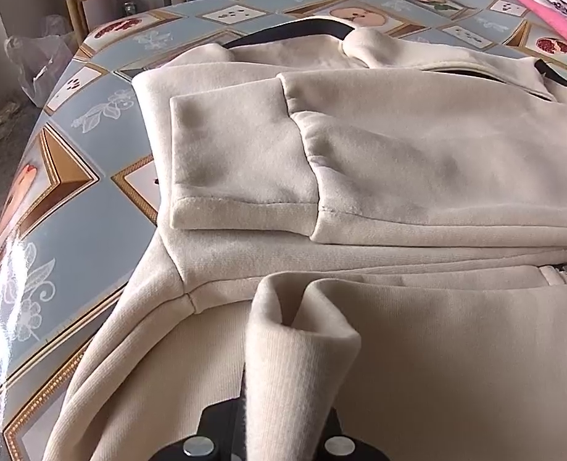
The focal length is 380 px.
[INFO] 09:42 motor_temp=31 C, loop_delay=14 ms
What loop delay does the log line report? The log line reports a loop delay of 14 ms.
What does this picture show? A black gripper is at a fold of a beige garment lying on a table with a blue, patterned covering.
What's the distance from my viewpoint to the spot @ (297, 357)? 0.078 meters.
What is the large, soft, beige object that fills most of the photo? It is a beige garment, which looks like a jacket or sweatshirt.
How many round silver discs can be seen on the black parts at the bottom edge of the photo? Two silver discs
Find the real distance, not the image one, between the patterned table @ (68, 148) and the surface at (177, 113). 0.093 meters.
